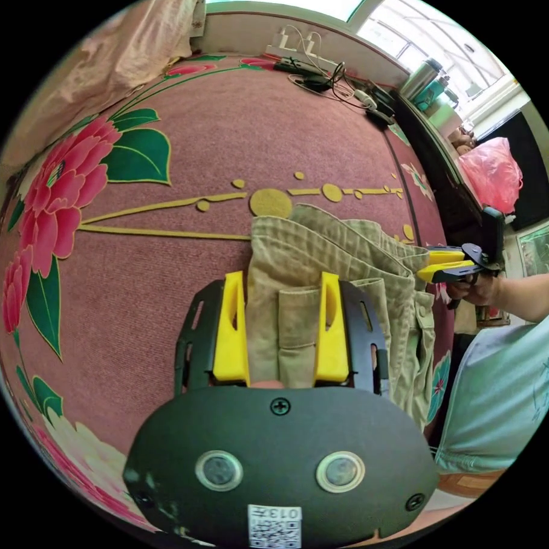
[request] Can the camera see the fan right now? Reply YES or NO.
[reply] NO
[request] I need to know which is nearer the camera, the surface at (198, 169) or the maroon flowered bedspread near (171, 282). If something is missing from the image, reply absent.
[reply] Closer: the maroon flowered bedspread near (171, 282)
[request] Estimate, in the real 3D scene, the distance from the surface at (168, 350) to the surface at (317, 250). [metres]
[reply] They're about 0.185m apart.
